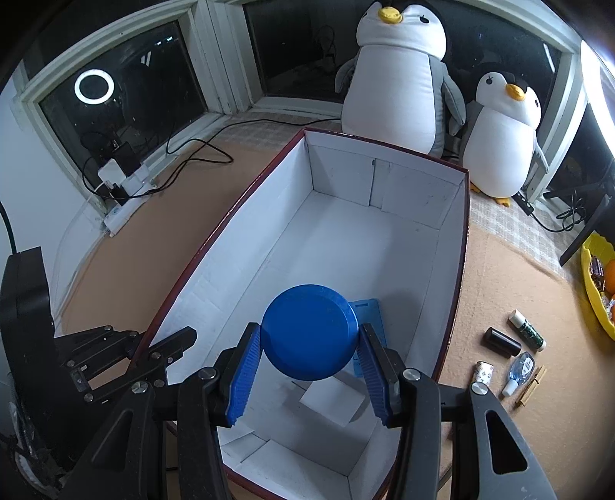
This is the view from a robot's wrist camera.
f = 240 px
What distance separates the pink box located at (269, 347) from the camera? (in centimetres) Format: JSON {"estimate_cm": null}
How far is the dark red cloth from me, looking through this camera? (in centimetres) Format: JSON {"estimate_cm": null}
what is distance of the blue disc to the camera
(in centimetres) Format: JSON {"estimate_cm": 11.0}
